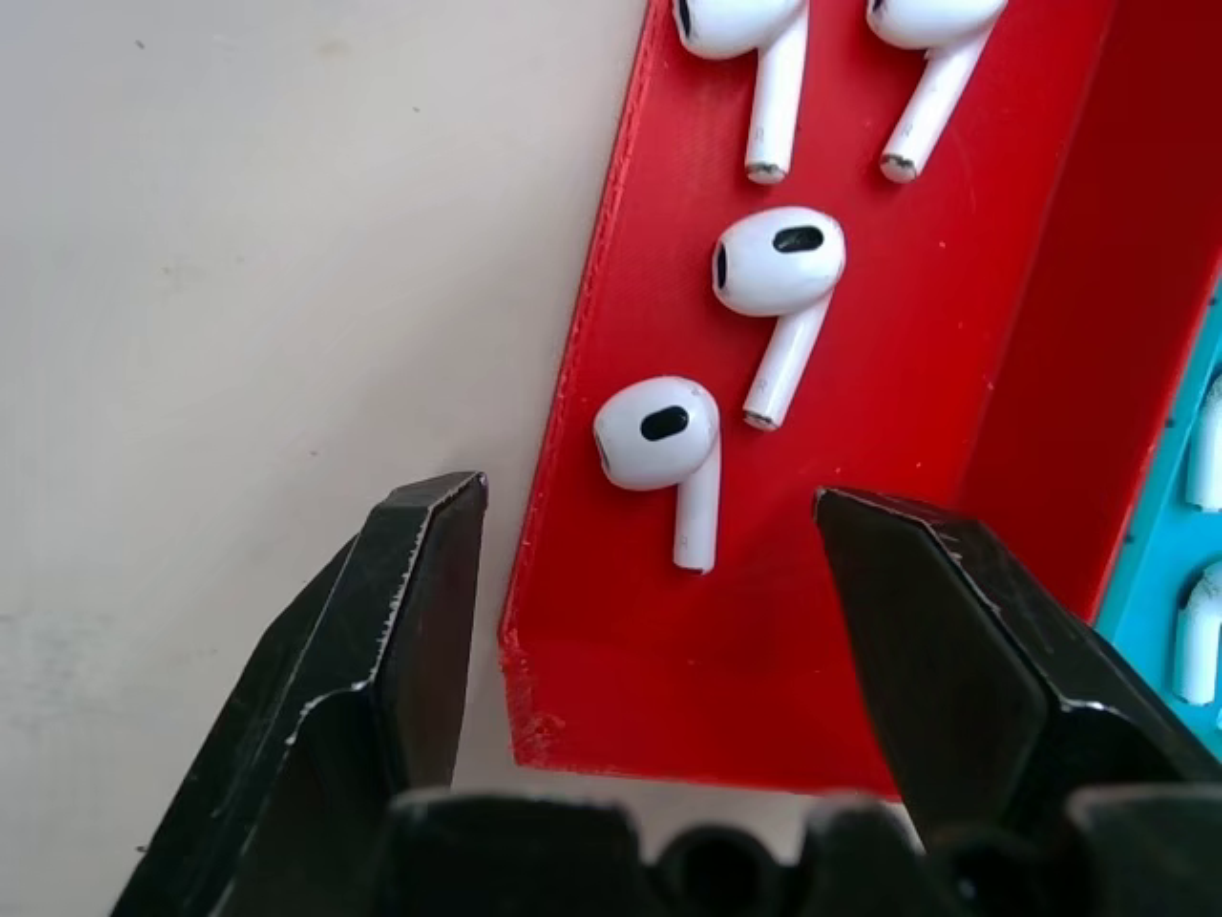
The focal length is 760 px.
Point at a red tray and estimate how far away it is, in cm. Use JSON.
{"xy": [1020, 300], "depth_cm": 11.7}
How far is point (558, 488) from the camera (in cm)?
11.1
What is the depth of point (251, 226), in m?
0.099
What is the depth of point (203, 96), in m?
0.095
